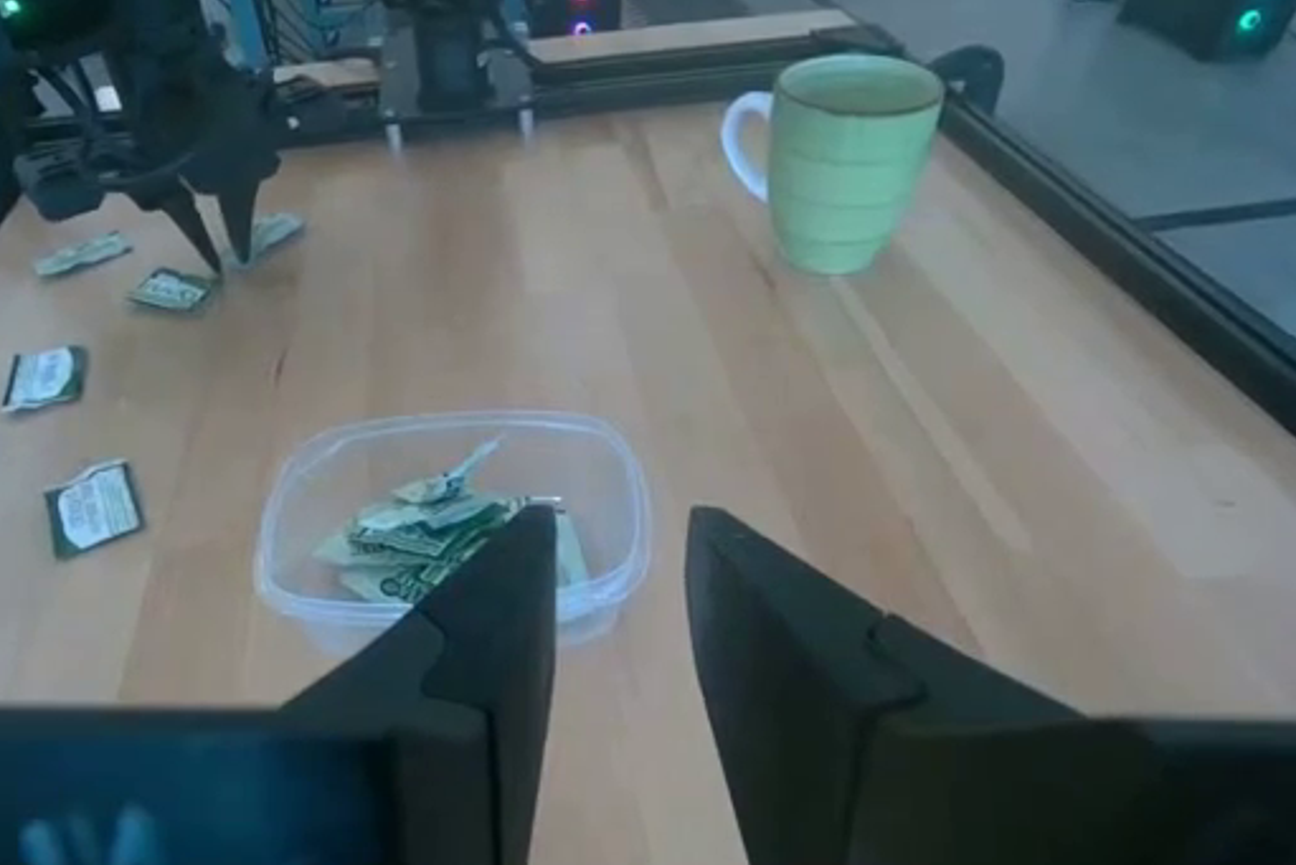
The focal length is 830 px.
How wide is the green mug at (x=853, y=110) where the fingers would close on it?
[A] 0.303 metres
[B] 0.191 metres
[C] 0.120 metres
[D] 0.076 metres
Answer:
C
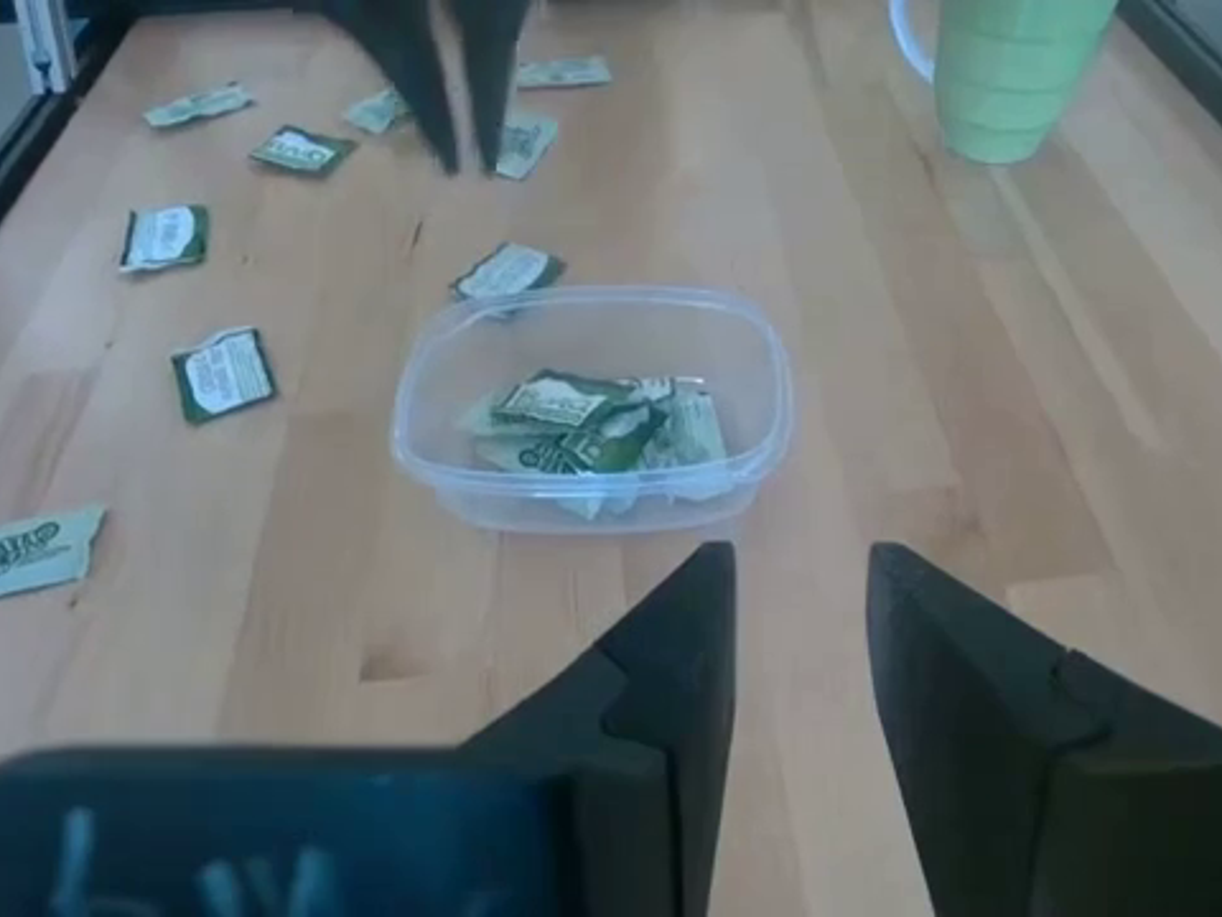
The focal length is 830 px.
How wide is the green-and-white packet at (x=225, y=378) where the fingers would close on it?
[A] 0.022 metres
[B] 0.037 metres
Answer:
B
